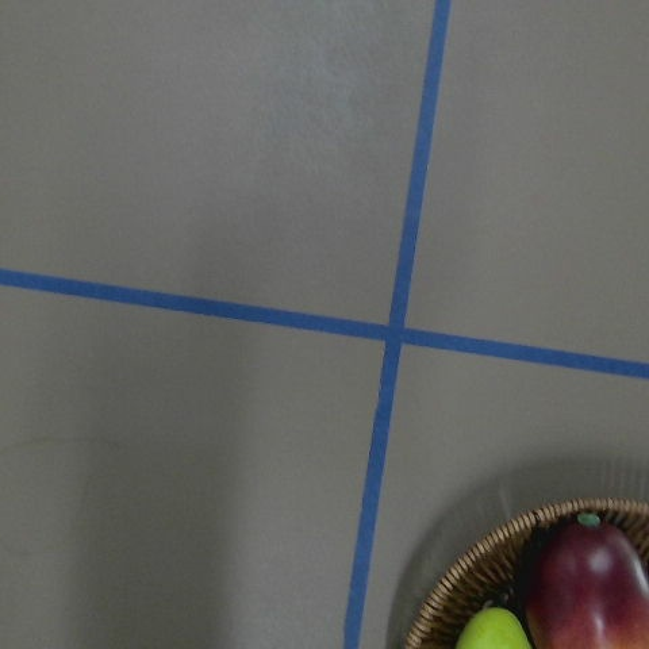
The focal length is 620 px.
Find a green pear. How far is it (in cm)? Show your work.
Position in the image: (494, 629)
Opposite edges: (464, 628), (522, 628)
Apparent size = 522 - 464 = 58 px
True size: about 3.1 cm
Depth = focal length * true size / apparent size = 620 * 3.1 / 58 = 33.1 cm
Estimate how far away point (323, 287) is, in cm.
38.9
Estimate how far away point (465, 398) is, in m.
0.385
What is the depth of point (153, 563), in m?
0.370
